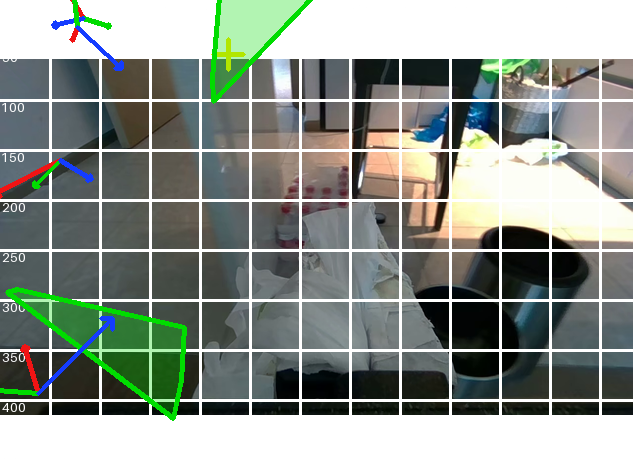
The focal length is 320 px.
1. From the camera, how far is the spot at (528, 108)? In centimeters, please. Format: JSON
{"result_cm": 180}
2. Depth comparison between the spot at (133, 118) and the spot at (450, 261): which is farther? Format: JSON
{"result": "spot at (133, 118)"}
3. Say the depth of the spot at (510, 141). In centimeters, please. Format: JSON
{"result_cm": 193}
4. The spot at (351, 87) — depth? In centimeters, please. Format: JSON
{"result_cm": 213}
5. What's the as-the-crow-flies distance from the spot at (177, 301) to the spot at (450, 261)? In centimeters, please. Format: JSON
{"result_cm": 95}
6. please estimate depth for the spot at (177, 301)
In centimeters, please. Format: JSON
{"result_cm": 102}
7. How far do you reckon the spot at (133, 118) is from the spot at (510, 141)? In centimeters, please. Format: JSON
{"result_cm": 241}
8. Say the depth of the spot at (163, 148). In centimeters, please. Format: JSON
{"result_cm": 211}
